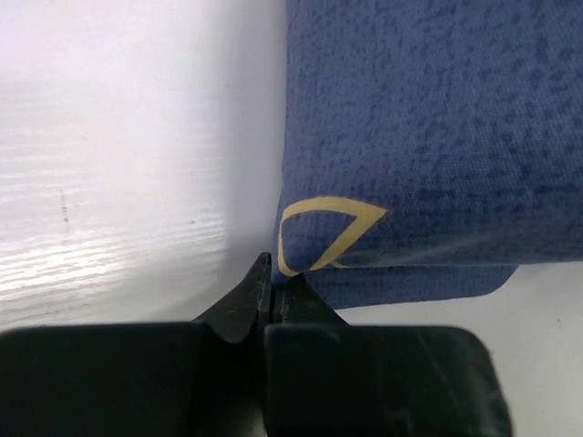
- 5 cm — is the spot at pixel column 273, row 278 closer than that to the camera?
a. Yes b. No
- b. No
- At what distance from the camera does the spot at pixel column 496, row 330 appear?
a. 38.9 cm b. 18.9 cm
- b. 18.9 cm
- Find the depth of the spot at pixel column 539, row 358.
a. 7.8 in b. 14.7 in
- a. 7.8 in
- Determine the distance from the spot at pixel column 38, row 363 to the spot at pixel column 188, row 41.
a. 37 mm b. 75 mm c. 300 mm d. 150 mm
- d. 150 mm
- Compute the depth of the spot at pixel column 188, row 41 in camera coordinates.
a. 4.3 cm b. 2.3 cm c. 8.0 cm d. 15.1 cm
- d. 15.1 cm
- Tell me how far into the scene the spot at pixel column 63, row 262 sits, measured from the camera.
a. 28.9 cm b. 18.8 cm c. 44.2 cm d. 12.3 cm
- d. 12.3 cm
